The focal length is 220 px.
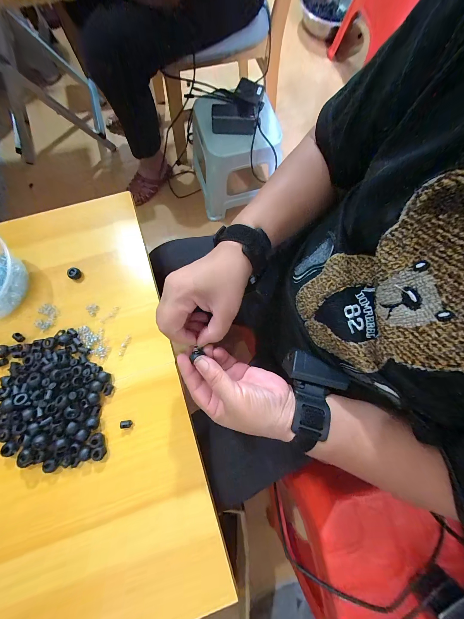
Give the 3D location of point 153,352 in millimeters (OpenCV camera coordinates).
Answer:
(-115, 63, 329)

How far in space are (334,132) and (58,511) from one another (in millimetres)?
560

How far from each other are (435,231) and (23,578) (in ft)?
1.835

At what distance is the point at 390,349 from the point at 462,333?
0.150 feet

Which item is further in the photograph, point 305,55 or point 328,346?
point 305,55

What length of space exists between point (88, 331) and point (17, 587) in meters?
0.307

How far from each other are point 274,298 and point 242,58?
88.6 centimetres

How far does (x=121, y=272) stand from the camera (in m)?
0.352

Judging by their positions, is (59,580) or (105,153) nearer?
(59,580)

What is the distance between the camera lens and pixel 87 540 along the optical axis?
28.0 cm

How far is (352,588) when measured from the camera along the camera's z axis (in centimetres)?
31.4

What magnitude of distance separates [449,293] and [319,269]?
0.120 meters

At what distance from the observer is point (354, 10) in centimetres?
98.8

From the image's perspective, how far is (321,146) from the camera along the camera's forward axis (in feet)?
0.840

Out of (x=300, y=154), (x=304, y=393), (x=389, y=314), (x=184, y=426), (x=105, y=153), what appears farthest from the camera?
(x=105, y=153)

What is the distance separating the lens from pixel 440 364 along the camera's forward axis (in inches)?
6.49

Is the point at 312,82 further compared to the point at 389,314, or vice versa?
the point at 312,82

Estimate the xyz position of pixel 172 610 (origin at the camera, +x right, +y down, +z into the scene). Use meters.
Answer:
(-0.069, 0.351, 0.262)

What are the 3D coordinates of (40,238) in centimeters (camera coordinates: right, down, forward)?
(-31.3, -11.5, 36.7)

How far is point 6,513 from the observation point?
0.929 ft

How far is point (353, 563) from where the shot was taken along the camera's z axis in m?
0.333

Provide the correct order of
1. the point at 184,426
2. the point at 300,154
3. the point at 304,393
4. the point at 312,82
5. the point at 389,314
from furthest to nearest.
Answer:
the point at 312,82 > the point at 184,426 > the point at 300,154 > the point at 304,393 > the point at 389,314

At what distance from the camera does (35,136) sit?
40.35 inches
